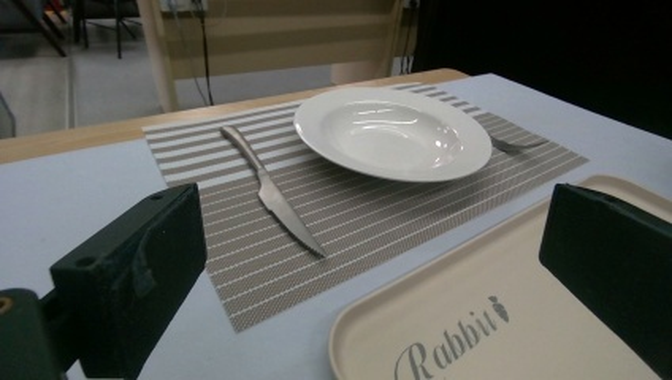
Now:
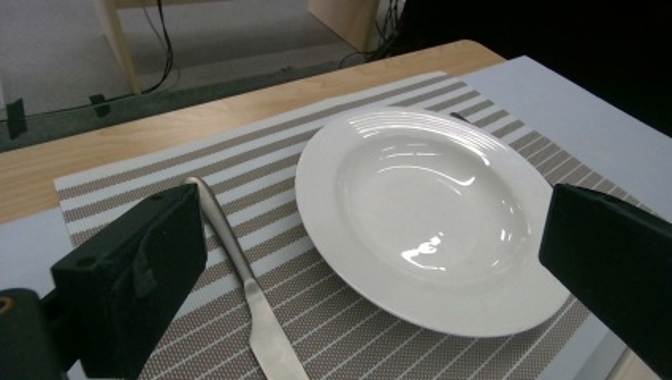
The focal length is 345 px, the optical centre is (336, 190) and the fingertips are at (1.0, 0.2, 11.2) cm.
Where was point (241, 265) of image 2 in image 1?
[257, 165]
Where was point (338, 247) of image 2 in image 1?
[325, 149]
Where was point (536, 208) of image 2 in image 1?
[462, 127]
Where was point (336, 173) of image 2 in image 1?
[322, 120]
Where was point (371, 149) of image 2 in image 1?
[346, 110]
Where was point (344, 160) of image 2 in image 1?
[327, 115]
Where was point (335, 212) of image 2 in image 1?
[318, 134]
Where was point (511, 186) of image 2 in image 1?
[442, 119]
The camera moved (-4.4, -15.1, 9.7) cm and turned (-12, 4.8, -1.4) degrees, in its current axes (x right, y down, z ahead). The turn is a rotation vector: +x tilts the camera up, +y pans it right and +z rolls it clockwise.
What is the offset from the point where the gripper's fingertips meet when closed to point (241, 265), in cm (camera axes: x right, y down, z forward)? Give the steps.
Same point in image 1: (257, 165)
Lens distortion: small
With the camera's turn undone = (257, 165) rotated by (12, -4.8, 1.4) degrees = (224, 86)
Disparity in y = 86 - 265 = -179 px
Pixels from centre = 86 - 190 = -104 px
Depth = (focal length * move down - pixels from centre * move ahead) / disparity = (345 * (-15.1) - (-104) * 9.7) / (-179) = (-5209.5 - (-1008.8)) / (-179) = -4200.7 / (-179) = 23.5 cm
Right of the camera = (x - centre x) * depth / focal length = (241 - 336) * 23.5 / 345 = -6.5 cm
Down from the camera = (y - centre y) * depth / focal length = (265 - 190) * 23.5 / 345 = 5.1 cm
Offset = (right, down, depth) - fingertips = (-6.5, 5.1, 23.5) - (1.0, 0.2, 11.2) = (-7.5, 4.9, 12.3) cm
Is that point where the fingertips would close? no
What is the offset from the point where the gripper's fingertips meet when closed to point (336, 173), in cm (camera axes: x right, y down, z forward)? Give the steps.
Same point in image 1: (322, 120)
Lens distortion: small
With the camera's turn undone = (322, 120) rotated by (12, -4.8, 1.4) degrees = (294, 39)
Disparity in y = 39 - 173 = -134 px
Pixels from centre = 39 - 190 = -151 px
Depth = (focal length * move down - pixels from centre * move ahead) / disparity = (345 * (-15.1) - (-151) * 9.7) / (-134) = (-5209.5 - (-1464.7)) / (-134) = -3744.8 / (-134) = 27.9 cm
Right of the camera = (x - centre x) * depth / focal length = (336 - 336) * 27.9 / 345 = 0.0 cm
Down from the camera = (y - centre y) * depth / focal length = (173 - 190) * 27.9 / 345 = -1.4 cm
Offset = (right, down, depth) - fingertips = (0.0, -1.4, 27.9) - (1.0, 0.2, 11.2) = (-1.0, -1.6, 16.7) cm
Is that point where the fingertips would close? no
